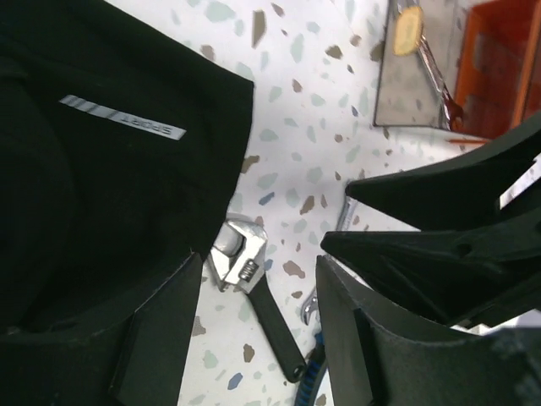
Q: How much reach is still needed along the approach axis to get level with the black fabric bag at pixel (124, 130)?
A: About 7.9 centimetres, forward only.
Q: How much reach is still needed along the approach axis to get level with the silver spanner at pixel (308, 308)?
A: About 5.8 centimetres, forward only.
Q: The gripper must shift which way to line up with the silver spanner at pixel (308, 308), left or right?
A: The silver spanner at pixel (308, 308)? right.
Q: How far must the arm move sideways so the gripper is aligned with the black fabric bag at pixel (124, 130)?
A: I'd say 7.9 centimetres left.
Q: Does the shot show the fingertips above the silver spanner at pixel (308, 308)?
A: Yes.
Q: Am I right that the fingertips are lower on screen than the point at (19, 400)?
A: No.
